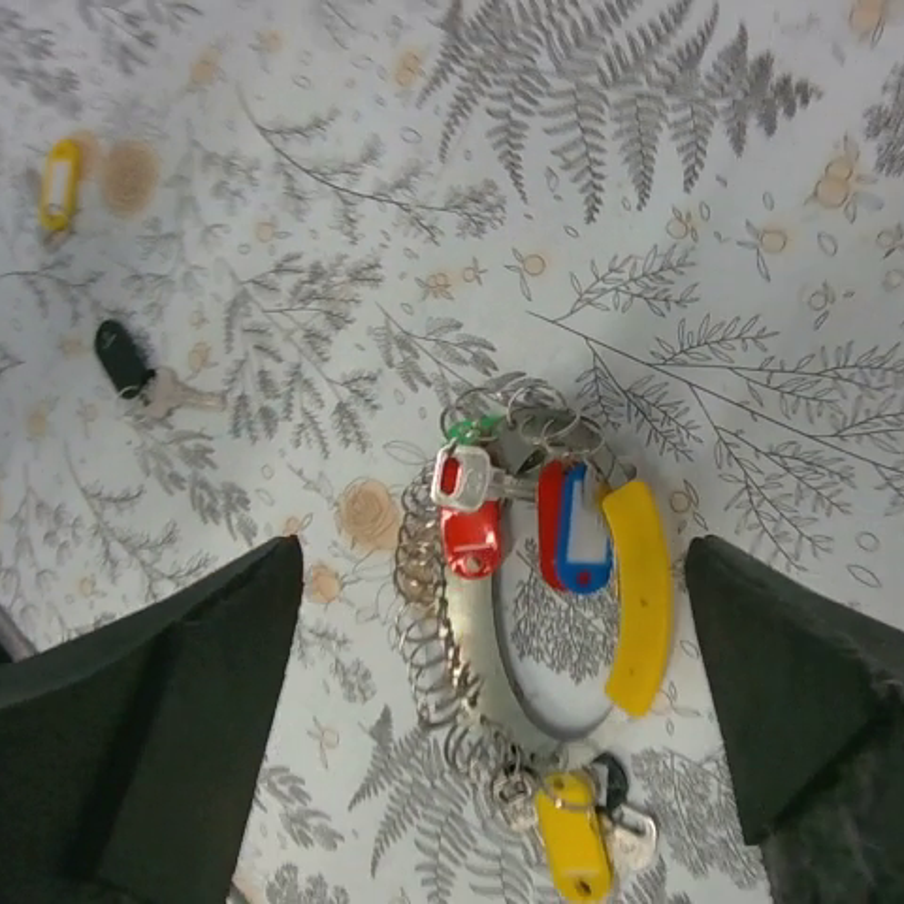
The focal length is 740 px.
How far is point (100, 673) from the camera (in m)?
0.08
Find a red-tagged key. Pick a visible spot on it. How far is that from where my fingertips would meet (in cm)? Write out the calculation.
Where the fingertips would meet: pixel (496, 552), depth ~ 14.9 cm
Red-tagged key: pixel (550, 490), depth ~ 26.7 cm
Forward = object depth - fingertip depth = 26.7 - 14.9 = 11.8 cm
Right of the fingertips ~ 1.9 cm
Down from the fingertips ~ -0.8 cm
Distance = sqrt(forward**2 + right**2 + down**2) = sqrt(11.8**2 + 1.9**2 + (-0.8)**2) = 12.0 cm
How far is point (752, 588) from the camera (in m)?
0.12
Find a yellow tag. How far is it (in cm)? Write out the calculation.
Location: (579, 861)
Edges: (545, 844), (600, 832)
Span in the image = sqrt((600 - 545)**2 + (844 - 832)**2) = 56 px
True span ~ 2.1 cm
Depth = focal length * true span / span in the image = 740 * 2.1 / 56 = 27.8 cm
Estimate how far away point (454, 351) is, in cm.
30.1
